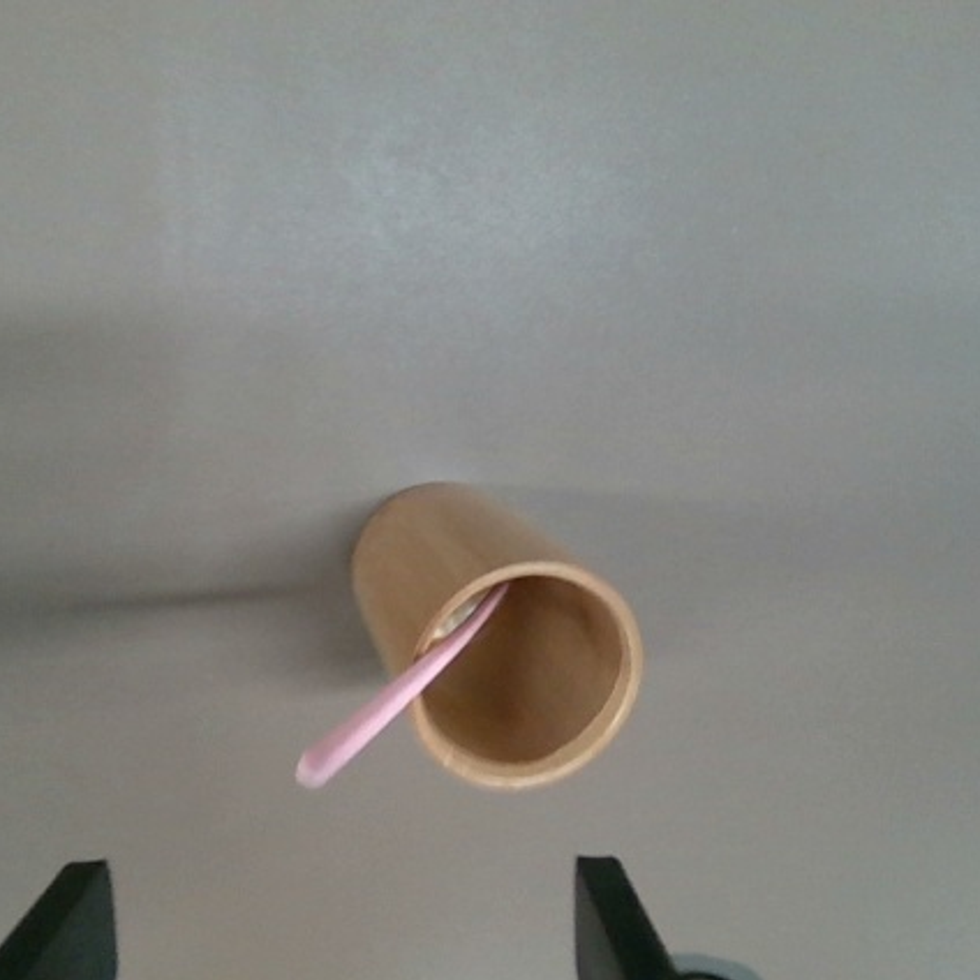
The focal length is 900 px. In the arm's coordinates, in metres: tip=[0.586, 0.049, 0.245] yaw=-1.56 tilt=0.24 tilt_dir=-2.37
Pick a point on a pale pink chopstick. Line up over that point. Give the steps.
Pale pink chopstick: at (389, 708)
Where the gripper would land: (280, 541)
Gap right in the picture ≈ 0.021 m
Gap up in the picture ≈ -0.003 m
Picture right, in the arm's axes = (cos(yaw), sin(yaw)) = (cos(-1.56), sin(-1.56)) = (0.011, -1.000)
Picture up, in the arm's axes = (-sin(yaw), cos(yaw)) = (1.000, 0.011)
Move = gap right × picture right + gap up × picture up = 0.021 × (0.011, -1.000) + (-0.003) × (1.000, 0.011) = (-0.003, -0.021) m
New position = tip + move = (0.586, 0.049) + (-0.003, -0.021) = (0.583, 0.028) m
Distance to move = √((-0.003)² + (-0.021)²) = 0.021 m
Lined up to begin with (within 0.02 m)? 0.021 ≥ 0.02, so no
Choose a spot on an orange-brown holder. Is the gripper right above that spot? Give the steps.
Orange-brown holder: at (518, 669)
Where the gripper would land: (280, 541)
Gap right in the picture ≈ 0.091 m
Gap up in the picture ≈ -0.043 m
Picture right, in the arm's axes = (cos(yaw), sin(yaw)) = (cos(-1.56), sin(-1.56)) = (0.011, -1.000)
Picture up, in the arm's axes = (-sin(yaw), cos(yaw)) = (1.000, 0.011)
Move = gap right × picture right + gap up × picture up = 0.091 × (0.011, -1.000) + (-0.043) × (1.000, 0.011) = (-0.042, -0.091) m
New position = tip + move = (0.586, 0.049) + (-0.042, -0.091) = (0.544, -0.042) m
Distance to move = √((-0.042)² + (-0.091)²) = 0.100 m
Lined up (within 0.02 m)? 0.100 ≥ 0.02, so no
